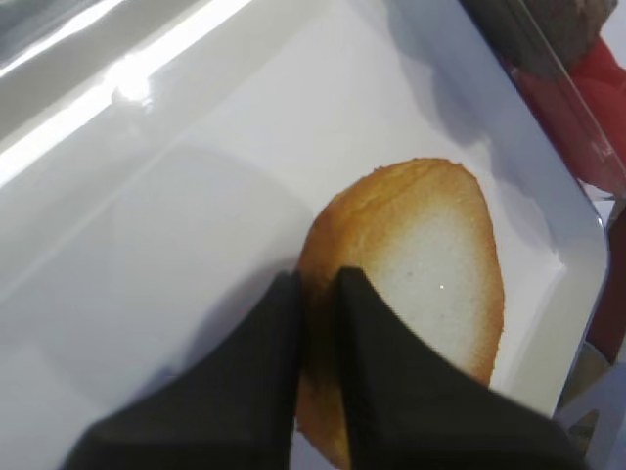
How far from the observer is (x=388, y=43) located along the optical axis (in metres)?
0.234

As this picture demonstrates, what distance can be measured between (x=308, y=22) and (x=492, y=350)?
15.1 cm

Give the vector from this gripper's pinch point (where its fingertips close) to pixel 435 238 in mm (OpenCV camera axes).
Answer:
(35, -20, 21)

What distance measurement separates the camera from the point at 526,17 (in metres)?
0.218

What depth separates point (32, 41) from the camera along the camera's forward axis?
5.84 inches

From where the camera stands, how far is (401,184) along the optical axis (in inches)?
5.29

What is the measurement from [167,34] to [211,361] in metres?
0.138

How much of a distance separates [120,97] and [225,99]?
0.038 metres

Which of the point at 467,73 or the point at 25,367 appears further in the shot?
the point at 467,73

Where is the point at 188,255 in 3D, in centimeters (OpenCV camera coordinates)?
(-4.4, 1.5, 16.8)

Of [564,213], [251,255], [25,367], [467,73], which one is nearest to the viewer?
[25,367]

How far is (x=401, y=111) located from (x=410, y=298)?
4.81 inches

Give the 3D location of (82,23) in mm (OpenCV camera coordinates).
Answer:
(-75, -61, 156)

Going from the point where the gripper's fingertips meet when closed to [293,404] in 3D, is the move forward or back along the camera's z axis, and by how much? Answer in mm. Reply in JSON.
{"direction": "back", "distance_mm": 21}

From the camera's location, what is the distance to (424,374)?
71mm

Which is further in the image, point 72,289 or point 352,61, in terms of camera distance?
point 352,61

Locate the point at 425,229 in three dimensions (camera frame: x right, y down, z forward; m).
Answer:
(0.032, 0.005, 0.139)

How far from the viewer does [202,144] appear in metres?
0.177

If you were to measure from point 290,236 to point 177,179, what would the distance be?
0.161 feet

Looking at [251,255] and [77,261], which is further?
[251,255]

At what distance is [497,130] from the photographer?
0.265 meters

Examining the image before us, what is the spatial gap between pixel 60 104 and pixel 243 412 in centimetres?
13.2

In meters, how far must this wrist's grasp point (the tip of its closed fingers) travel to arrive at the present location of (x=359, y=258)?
0.020

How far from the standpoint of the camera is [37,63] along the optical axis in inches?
5.84

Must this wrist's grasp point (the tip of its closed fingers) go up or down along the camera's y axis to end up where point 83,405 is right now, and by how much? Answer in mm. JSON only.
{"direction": "down", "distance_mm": 30}

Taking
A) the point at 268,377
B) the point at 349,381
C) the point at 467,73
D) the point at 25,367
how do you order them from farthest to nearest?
the point at 467,73, the point at 25,367, the point at 349,381, the point at 268,377

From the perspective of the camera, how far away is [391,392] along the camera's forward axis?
0.065 meters
